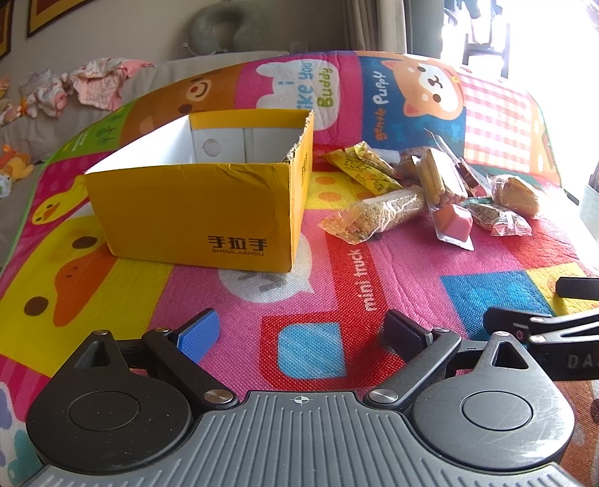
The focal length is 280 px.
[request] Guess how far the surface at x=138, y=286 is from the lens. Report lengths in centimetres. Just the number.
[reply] 17.3
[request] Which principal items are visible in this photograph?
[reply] Yellow cardboard box, packaged snacks, colourful patterned mat, sofa, gripper
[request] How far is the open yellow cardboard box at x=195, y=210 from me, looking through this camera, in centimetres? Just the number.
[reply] 16.4
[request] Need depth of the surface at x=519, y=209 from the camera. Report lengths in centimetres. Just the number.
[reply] 25.4
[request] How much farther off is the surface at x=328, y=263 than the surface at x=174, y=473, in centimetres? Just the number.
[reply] 16.9
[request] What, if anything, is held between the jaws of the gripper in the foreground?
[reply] The gripper is open and is not holding anything.
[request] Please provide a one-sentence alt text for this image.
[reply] An open gripper faces a yellow cardboard box and a pile of wrapped snacks on a colourful mat printed with cartoon animals.
